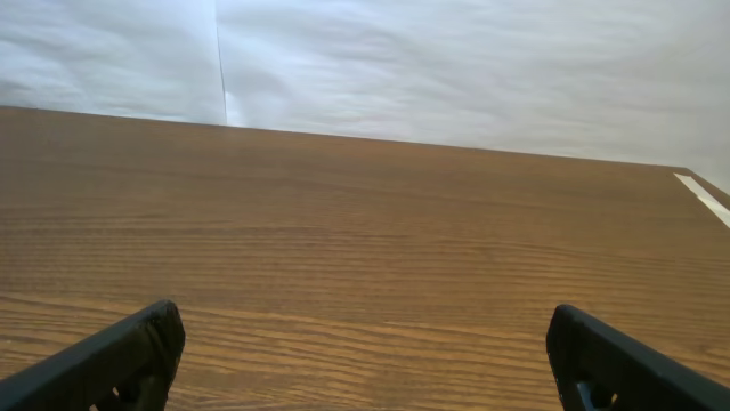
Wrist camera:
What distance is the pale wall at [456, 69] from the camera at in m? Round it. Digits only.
0.57
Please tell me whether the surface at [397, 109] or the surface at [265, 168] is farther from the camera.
surface at [397, 109]
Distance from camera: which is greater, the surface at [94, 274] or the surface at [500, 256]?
surface at [500, 256]
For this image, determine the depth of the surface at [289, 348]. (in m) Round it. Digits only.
0.29
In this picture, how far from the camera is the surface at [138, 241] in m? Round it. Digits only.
0.37
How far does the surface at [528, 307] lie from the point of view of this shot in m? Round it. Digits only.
0.34
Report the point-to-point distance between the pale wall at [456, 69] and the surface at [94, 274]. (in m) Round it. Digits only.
0.53
